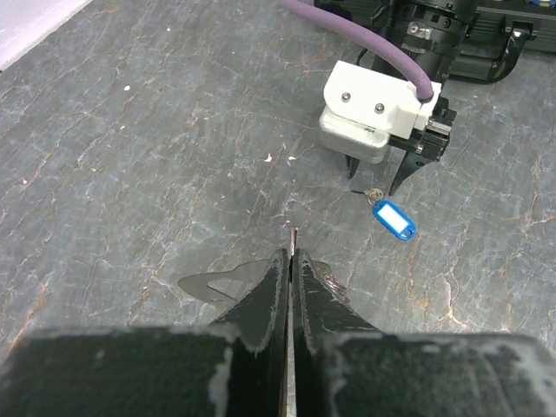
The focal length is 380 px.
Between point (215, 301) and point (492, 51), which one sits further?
point (492, 51)

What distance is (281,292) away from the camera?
0.10m

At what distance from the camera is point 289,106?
1.419ft

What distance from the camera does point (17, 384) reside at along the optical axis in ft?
0.10

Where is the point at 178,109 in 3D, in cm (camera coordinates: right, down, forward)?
(-11.6, -11.7, 44.6)

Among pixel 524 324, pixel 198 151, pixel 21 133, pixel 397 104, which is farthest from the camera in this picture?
pixel 21 133

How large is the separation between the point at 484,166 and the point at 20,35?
0.60 m

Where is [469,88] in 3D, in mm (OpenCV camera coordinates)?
(219, -138, 418)

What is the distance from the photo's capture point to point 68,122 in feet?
1.49

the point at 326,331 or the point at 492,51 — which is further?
the point at 492,51

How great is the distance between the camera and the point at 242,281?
1.217 feet

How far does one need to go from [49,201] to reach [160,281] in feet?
0.53

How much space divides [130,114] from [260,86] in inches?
6.14

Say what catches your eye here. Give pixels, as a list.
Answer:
- keyring [330,280]

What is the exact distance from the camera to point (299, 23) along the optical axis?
472 mm

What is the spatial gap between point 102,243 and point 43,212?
0.270 feet

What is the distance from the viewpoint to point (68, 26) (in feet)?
1.66

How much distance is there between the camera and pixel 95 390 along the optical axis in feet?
0.10
